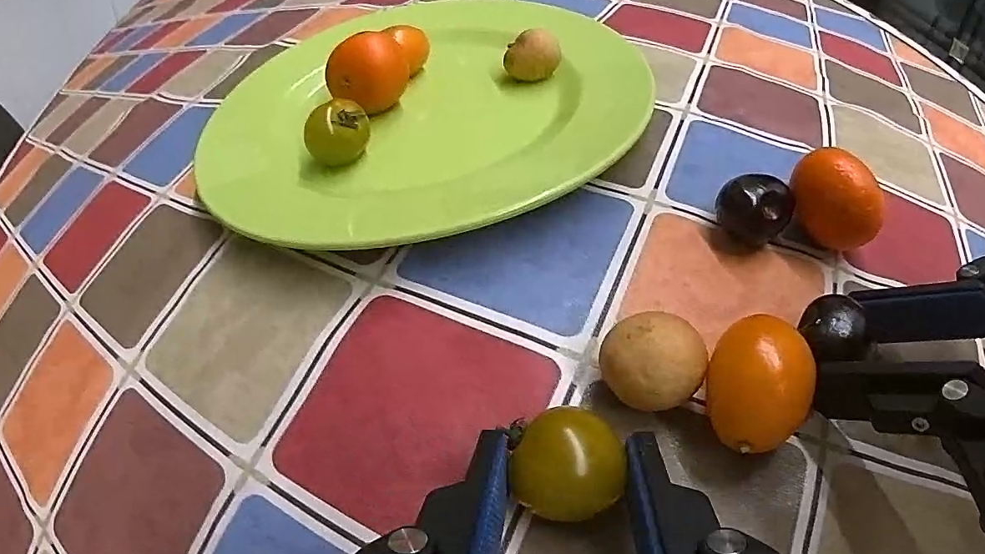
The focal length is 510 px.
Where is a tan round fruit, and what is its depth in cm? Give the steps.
Pixel: (653, 356)
Opposite edges: (599, 361), (707, 361)
Size in the image = 707 − 599 = 108 px
Physical size ≈ 2.8 cm
Distance = focal length × physical size / size in the image = 510 × 2.8 / 108 = 13.2 cm
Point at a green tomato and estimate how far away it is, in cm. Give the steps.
Pixel: (569, 462)
Opposite edges: (567, 407), (567, 521)
Size in the image = 521 − 407 = 114 px
Physical size ≈ 2.7 cm
Distance = focal length × physical size / size in the image = 510 × 2.7 / 114 = 12.1 cm
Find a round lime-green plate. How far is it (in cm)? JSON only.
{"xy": [472, 149], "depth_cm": 20.4}
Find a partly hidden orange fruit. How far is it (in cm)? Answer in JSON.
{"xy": [365, 70], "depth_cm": 19.6}
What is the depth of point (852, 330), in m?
0.14
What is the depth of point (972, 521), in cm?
11.8
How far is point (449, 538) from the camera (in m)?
0.08
